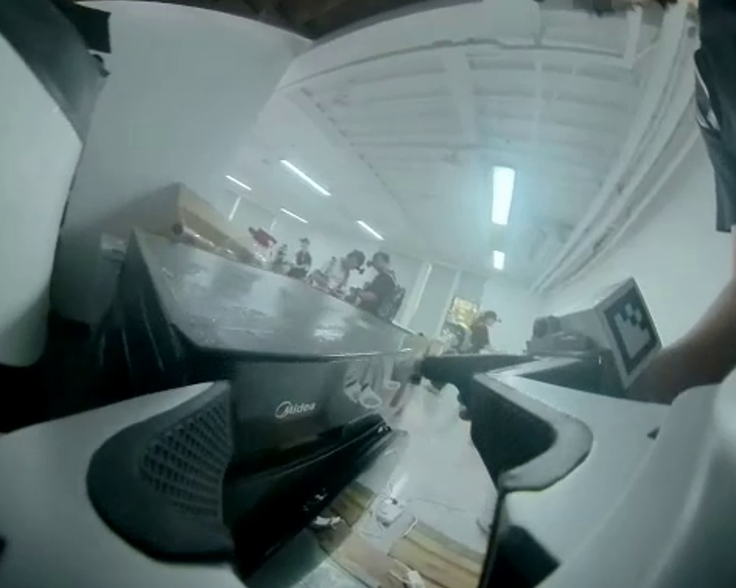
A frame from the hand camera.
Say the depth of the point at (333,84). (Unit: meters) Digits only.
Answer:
1.68
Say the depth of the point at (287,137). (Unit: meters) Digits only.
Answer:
2.79
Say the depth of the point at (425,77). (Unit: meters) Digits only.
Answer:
1.35
